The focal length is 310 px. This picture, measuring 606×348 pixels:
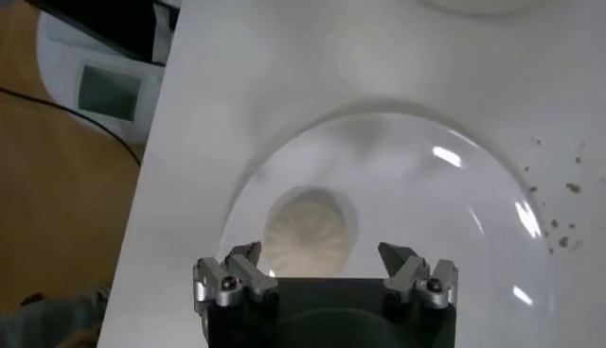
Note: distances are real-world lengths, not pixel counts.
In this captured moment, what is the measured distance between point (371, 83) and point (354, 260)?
0.609 ft

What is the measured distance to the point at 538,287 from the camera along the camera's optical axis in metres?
0.304

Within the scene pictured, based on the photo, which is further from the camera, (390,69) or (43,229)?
(43,229)

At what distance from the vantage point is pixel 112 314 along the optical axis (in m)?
0.316

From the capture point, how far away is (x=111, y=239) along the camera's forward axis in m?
1.060

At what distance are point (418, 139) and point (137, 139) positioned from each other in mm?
813

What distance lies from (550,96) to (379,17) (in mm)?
201

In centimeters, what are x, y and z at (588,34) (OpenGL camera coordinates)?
(30.1, 15.1, -33.0)

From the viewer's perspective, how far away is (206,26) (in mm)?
336

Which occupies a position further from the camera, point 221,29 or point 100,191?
point 100,191

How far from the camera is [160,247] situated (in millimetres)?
320

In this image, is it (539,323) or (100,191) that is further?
(100,191)

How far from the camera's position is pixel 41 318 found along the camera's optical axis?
0.830 metres

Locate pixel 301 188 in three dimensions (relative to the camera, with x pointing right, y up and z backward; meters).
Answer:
(-0.005, -0.013, -0.312)

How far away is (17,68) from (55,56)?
1.357ft

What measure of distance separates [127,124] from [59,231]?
0.545 meters

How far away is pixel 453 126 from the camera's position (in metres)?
0.326

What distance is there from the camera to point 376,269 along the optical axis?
31.2 cm

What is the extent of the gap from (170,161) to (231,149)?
0.065 metres

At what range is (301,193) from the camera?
0.313m

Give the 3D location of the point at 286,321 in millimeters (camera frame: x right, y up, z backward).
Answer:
(-9, -64, -136)
